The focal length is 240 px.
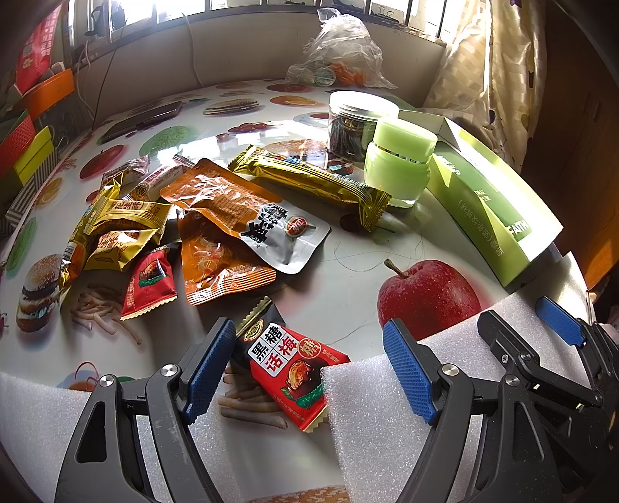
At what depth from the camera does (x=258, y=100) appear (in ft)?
1.11

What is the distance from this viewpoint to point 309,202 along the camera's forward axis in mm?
179

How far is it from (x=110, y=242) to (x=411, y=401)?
193mm

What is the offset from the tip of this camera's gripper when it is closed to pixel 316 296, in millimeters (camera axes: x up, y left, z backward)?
(14, -5, -6)

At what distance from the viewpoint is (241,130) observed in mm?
255

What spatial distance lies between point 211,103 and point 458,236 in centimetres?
43.1

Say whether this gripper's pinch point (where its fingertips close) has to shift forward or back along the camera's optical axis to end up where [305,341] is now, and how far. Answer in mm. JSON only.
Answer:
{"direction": "back", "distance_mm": 28}

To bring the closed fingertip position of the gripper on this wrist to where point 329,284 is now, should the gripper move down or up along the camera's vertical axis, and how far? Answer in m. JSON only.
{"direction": "up", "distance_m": 0.020}

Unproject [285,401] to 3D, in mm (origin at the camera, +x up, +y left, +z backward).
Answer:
(-62, 10, -92)

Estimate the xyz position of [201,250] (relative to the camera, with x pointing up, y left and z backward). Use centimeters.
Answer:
(0.6, 6.7, -13.9)

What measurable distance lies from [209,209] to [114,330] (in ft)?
0.35

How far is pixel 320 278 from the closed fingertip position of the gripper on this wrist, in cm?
2.8

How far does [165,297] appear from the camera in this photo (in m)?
0.10

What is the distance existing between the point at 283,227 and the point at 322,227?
0.096ft

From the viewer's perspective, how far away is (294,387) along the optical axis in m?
0.09

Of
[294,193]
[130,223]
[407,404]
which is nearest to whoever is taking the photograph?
[407,404]

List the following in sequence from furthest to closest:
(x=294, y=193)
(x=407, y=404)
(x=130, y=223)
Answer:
(x=294, y=193), (x=130, y=223), (x=407, y=404)

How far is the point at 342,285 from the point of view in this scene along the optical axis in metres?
0.14

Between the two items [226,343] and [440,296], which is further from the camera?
[440,296]

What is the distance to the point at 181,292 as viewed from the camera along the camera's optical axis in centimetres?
13.0

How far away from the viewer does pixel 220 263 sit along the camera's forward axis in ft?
0.45

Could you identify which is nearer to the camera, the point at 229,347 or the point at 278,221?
the point at 229,347

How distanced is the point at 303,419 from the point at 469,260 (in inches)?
6.49

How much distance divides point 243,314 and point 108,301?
0.10 meters

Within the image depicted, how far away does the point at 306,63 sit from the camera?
392 millimetres

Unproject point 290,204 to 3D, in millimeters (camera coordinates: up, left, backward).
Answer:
(41, 13, -172)
